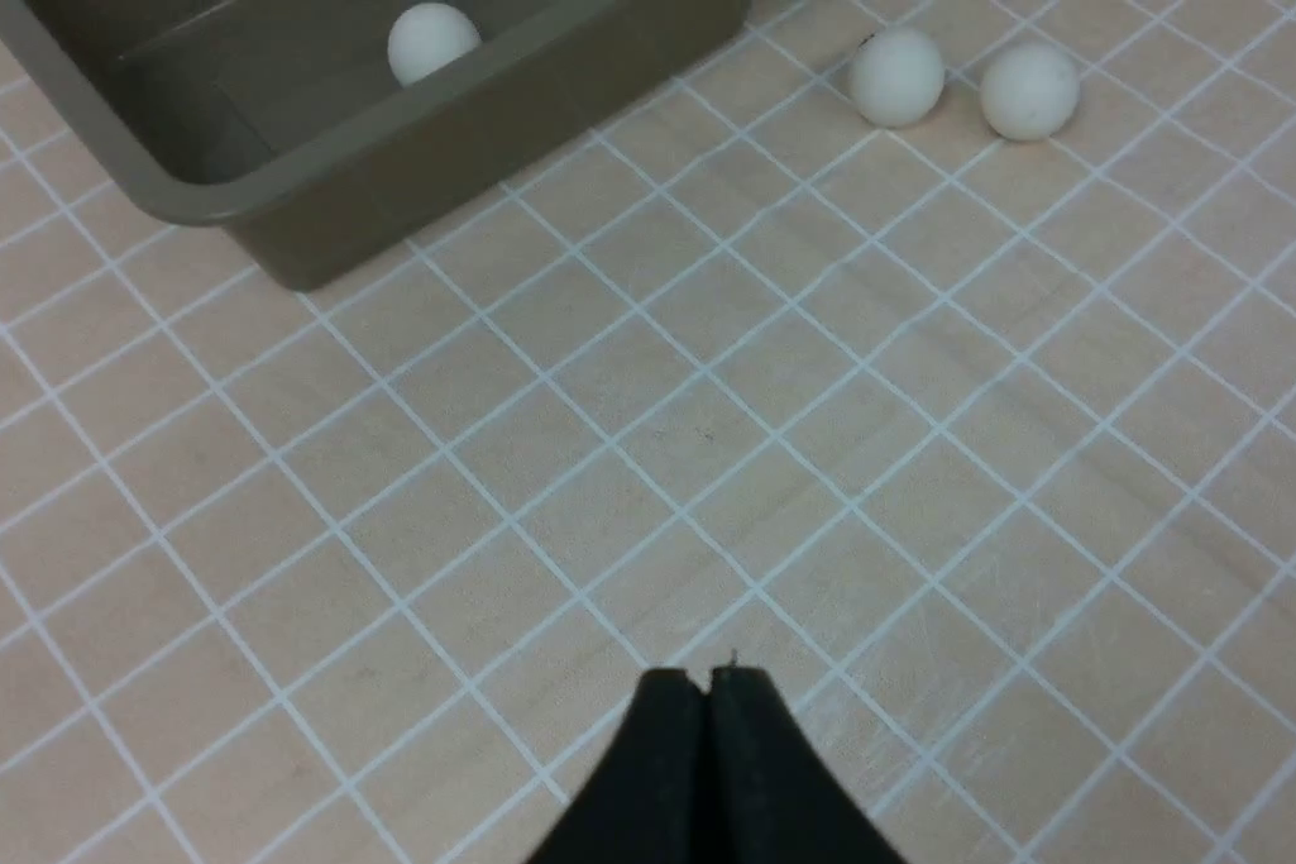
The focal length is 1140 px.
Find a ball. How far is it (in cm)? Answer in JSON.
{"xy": [897, 67], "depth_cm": 47.0}
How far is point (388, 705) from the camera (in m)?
0.376
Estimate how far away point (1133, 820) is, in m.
0.359
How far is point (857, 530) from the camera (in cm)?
40.7
